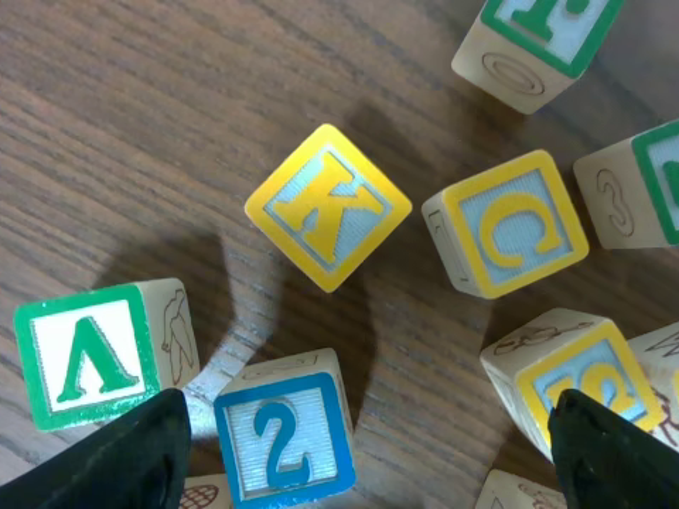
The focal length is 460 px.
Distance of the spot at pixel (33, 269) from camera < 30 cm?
Yes.
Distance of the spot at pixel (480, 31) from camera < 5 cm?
No.
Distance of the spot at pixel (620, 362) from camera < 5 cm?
No.
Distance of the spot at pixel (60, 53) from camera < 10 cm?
No.
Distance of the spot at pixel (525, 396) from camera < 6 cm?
No.
